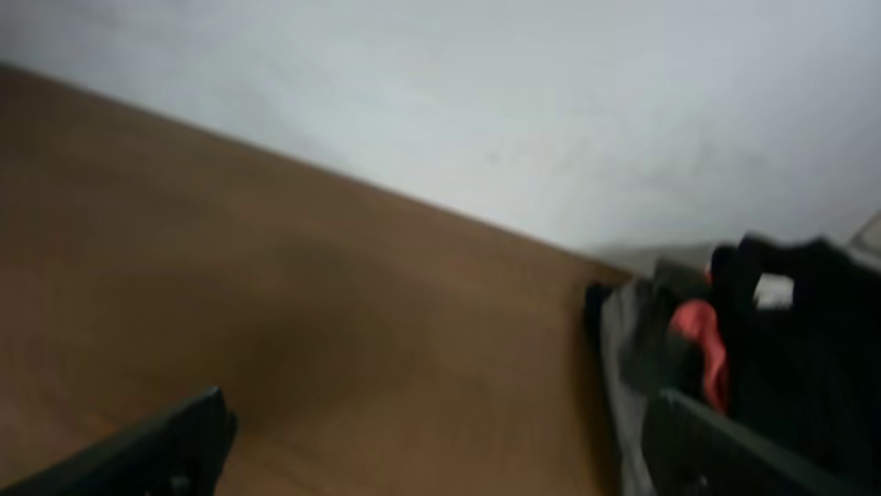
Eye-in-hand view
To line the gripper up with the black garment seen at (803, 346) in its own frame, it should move 26.3 cm to the right and 12.7 cm down.
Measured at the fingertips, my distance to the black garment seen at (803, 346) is 34.9 cm.
